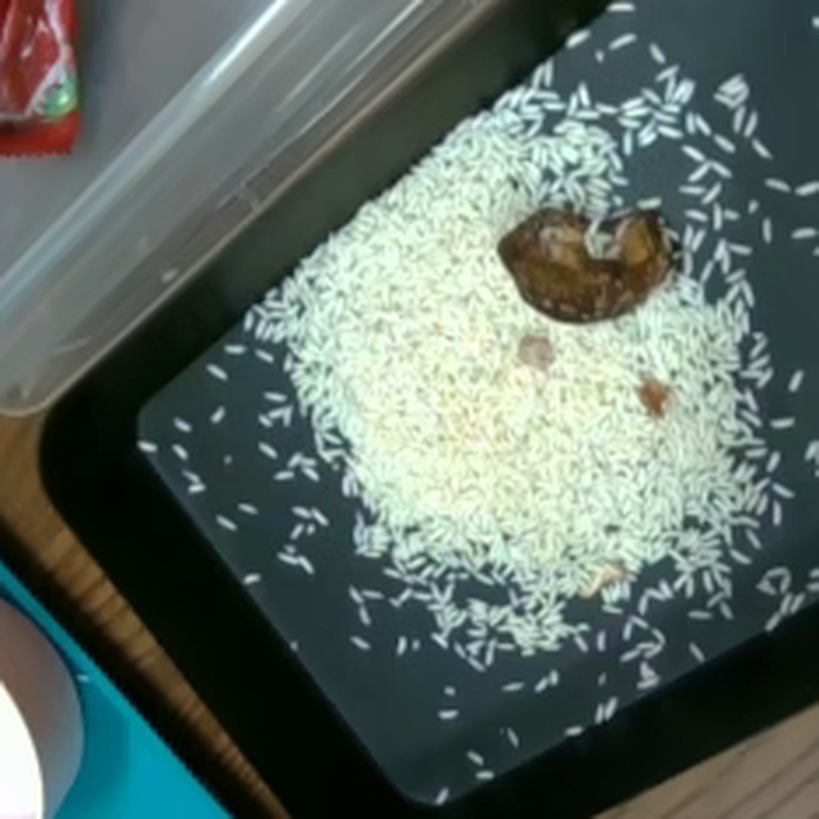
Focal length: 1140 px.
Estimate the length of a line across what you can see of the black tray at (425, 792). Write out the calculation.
Physical span ≈ 20.2 cm
Edges: (406, 94), (812, 699)
Apparent span = √((812 − 406)² + (699 − 94)²) = 729 px
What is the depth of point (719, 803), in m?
0.353
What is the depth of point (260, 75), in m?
0.237
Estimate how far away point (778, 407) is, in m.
0.309
